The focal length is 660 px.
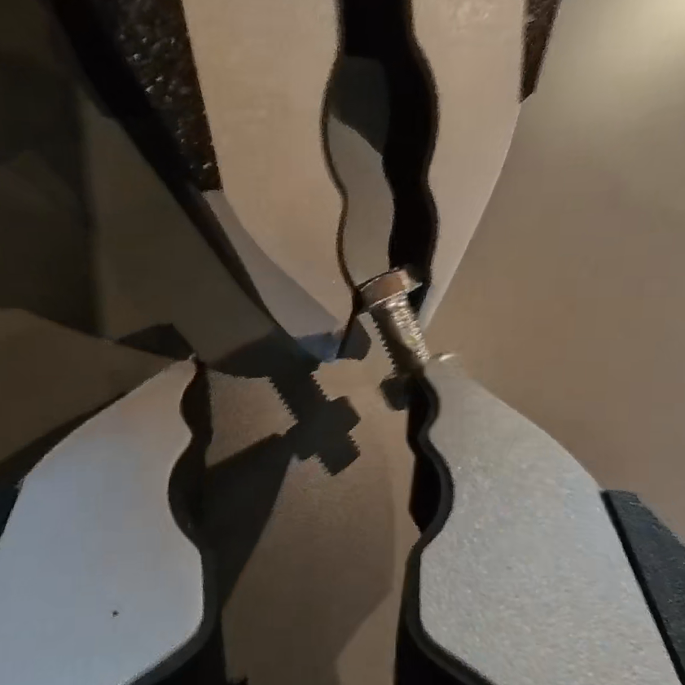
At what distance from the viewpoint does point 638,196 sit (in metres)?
0.28

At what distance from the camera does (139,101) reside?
0.534 feet

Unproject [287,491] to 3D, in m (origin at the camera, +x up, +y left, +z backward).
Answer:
(-0.036, 0.013, -0.150)

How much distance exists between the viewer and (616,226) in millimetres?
266

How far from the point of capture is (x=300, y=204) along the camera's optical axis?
0.425 ft

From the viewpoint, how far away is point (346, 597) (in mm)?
150

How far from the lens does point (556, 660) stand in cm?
6.5

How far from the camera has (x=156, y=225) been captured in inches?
6.08

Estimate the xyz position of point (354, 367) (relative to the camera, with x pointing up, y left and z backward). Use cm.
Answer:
(-0.8, -0.3, -17.3)

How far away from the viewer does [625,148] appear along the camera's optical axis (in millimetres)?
286

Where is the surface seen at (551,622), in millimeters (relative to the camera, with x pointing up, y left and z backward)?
(-31, -23, -70)

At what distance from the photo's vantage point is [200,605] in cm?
7.0
